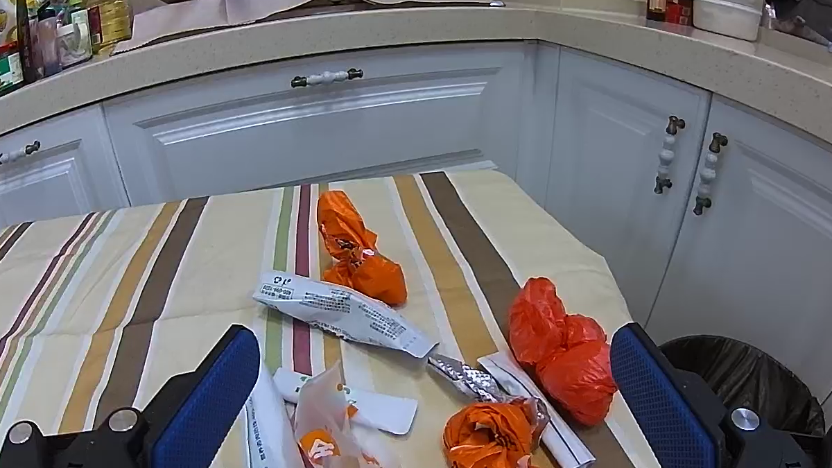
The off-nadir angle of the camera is 58 degrees.
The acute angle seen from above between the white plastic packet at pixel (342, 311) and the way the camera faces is 65 degrees.
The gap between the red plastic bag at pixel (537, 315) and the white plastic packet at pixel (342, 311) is 0.047 m.
